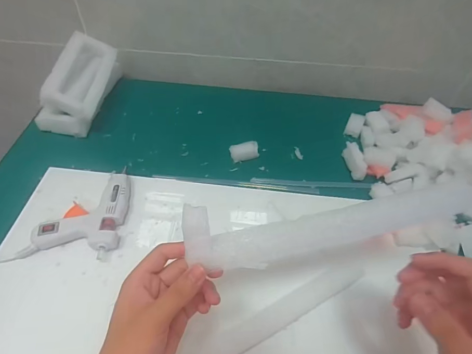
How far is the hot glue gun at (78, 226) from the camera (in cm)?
45.3
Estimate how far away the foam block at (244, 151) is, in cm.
55.7
